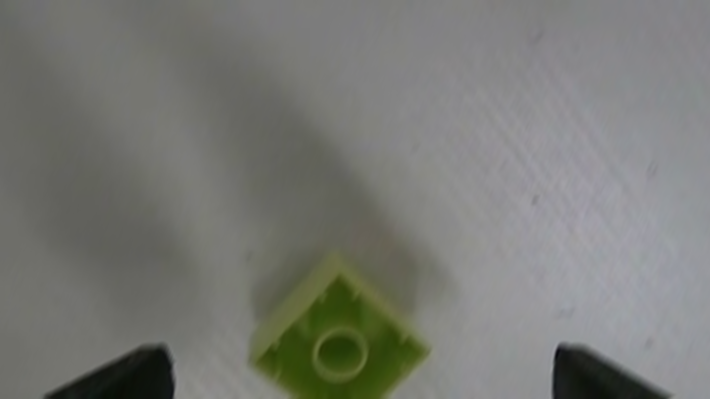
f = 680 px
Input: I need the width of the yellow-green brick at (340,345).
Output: 34 millimetres
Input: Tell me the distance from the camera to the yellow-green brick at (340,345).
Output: 166 millimetres
